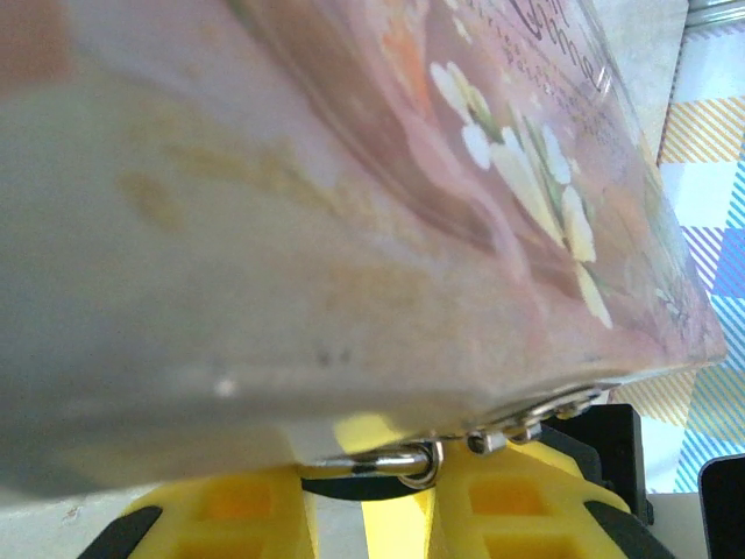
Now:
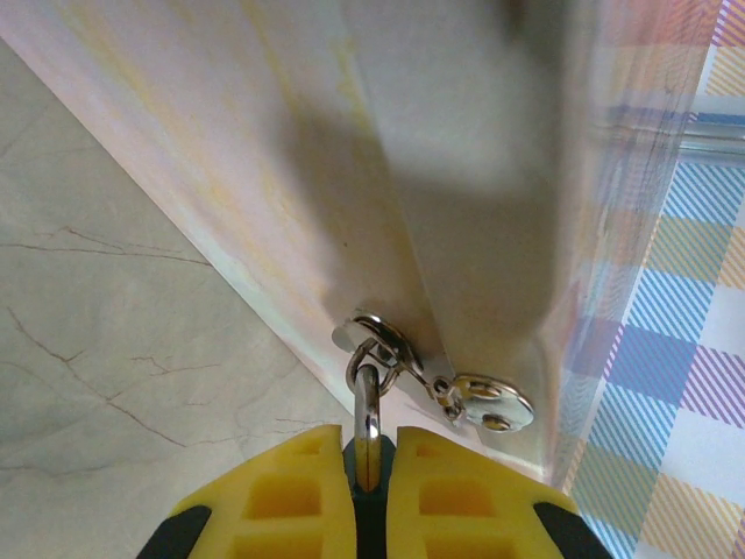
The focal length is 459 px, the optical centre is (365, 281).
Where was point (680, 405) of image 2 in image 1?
out of view
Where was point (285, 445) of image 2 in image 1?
moved
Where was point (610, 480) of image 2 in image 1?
[731, 398]
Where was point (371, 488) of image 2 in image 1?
on the gripper
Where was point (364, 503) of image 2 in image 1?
on the gripper
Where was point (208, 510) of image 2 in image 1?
on the gripper
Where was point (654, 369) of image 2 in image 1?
out of view
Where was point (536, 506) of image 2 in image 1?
on the gripper
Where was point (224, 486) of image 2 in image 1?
on the gripper
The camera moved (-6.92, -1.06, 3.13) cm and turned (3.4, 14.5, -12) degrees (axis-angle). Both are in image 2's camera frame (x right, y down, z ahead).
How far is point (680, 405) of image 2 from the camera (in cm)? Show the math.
Same point in image 1: out of view, so can't triangulate
Estimated depth ≈ 59.2 cm
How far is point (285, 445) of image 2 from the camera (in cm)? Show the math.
Same point in image 1: it moved, so can't triangulate
Estimated depth ≈ 8.1 cm
